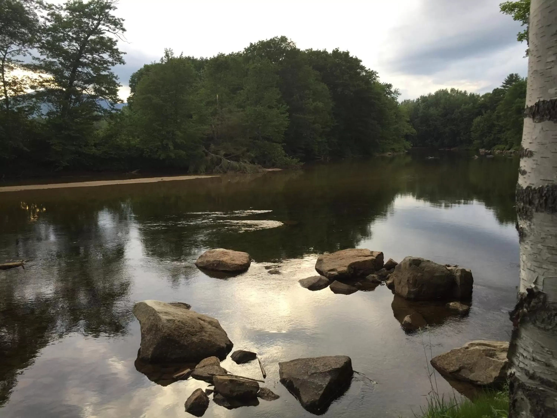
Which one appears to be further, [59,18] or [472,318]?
[59,18]

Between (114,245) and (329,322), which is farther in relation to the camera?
(114,245)

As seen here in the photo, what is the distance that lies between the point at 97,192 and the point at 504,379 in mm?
24648

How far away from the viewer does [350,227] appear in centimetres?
1520

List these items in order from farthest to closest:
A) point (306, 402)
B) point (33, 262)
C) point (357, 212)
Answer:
point (357, 212), point (33, 262), point (306, 402)

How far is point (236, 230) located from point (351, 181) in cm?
1652

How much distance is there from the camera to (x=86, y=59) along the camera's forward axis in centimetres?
3303

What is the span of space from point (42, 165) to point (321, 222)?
26.3 metres

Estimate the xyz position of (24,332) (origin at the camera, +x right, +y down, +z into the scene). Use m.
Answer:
(-4.38, 2.12, 7.36)

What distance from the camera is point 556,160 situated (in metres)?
2.42

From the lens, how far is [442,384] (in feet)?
18.8

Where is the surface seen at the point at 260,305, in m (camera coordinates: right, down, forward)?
(-0.36, 1.92, 8.46)

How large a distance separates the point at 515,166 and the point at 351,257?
36319 mm

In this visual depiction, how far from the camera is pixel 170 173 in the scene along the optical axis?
3791 centimetres

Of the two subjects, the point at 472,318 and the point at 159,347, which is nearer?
the point at 159,347

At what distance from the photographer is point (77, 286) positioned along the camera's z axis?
957 centimetres

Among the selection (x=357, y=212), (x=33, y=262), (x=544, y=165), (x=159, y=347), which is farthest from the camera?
(x=357, y=212)

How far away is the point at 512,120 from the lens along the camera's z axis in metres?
59.3

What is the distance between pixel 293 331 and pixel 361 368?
1515 millimetres

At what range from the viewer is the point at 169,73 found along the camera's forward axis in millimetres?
35469

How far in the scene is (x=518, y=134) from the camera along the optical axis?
5931 cm

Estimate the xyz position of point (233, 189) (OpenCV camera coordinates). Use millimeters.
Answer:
(-2834, -1198, 26875)

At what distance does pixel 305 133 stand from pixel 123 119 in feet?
73.0
